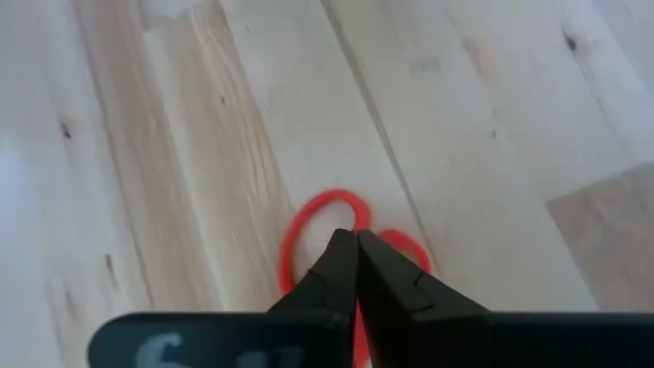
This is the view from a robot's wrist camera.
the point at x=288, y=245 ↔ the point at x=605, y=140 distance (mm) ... 120
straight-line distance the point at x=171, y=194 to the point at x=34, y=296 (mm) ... 89
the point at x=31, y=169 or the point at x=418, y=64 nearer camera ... point at x=418, y=64
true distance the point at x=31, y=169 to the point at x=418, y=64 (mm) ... 199
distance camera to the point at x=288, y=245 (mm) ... 133
